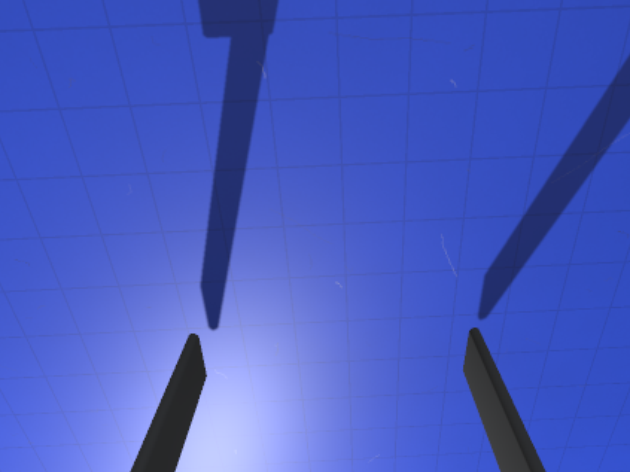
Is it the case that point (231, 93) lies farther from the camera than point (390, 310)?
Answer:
nope
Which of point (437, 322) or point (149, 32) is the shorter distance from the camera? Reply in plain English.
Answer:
The nearer one is point (149, 32).
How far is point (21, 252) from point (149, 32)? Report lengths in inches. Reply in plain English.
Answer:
Just about 2.9 in.
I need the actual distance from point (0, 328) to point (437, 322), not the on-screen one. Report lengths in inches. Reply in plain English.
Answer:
I get 5.5 in.
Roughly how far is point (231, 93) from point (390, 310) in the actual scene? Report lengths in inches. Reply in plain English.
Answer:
Straight line: 3.1 in.
